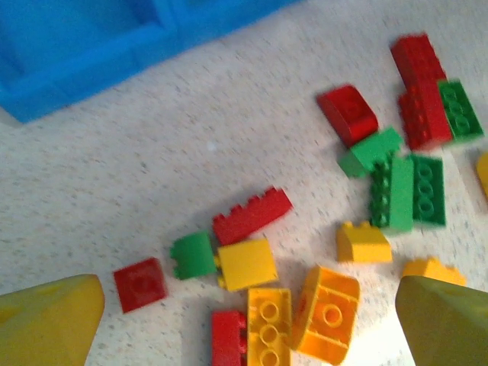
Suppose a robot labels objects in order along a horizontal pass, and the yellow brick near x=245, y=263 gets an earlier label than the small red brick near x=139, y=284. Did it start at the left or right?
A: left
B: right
B: right
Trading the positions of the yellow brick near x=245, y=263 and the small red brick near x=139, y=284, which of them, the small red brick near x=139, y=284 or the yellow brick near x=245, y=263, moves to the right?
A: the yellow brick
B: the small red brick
B: the small red brick
